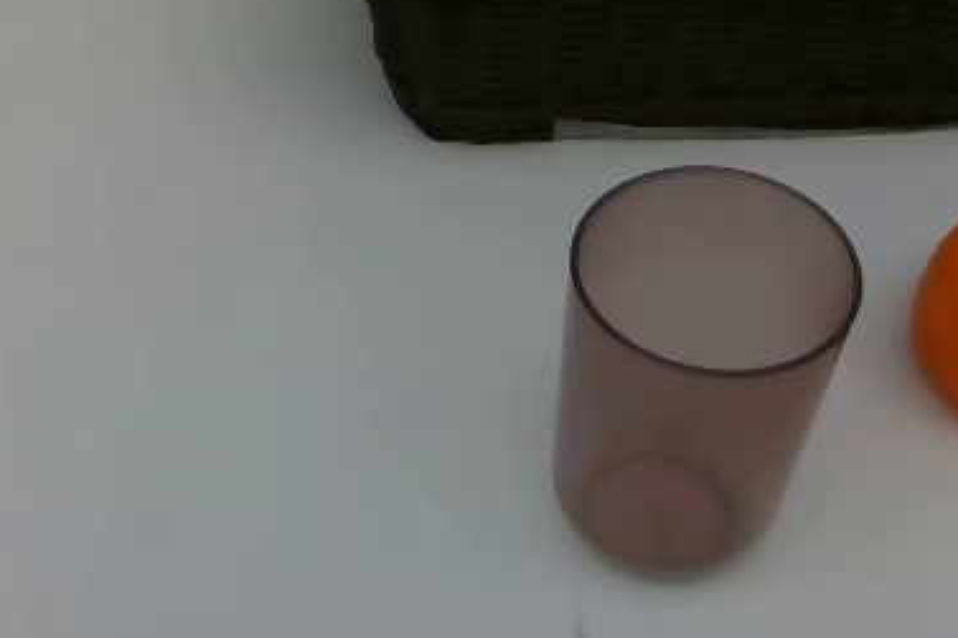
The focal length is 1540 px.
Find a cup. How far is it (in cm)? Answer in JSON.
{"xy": [712, 280], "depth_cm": 39.5}
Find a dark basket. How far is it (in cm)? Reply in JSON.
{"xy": [537, 1], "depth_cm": 47.3}
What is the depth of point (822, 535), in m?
0.439
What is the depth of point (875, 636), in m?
0.420
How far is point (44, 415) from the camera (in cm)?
46.3
